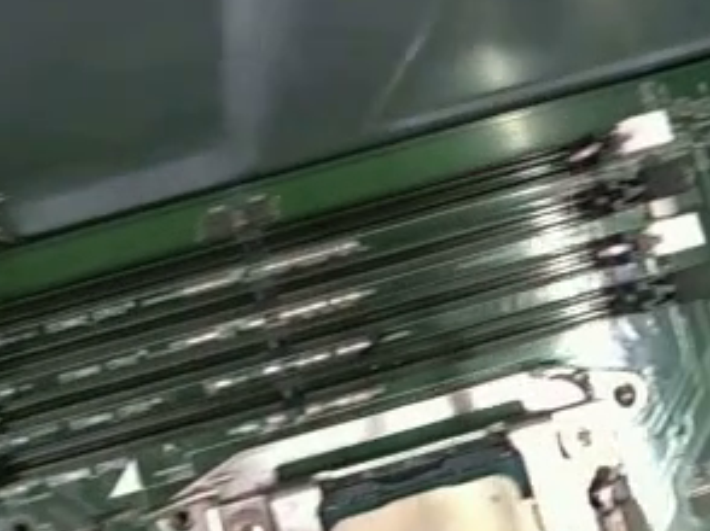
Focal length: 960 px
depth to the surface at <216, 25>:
113 mm
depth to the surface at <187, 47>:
118 mm
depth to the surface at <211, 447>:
192 mm
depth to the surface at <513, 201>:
203 mm
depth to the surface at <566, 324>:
204 mm
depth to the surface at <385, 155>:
202 mm
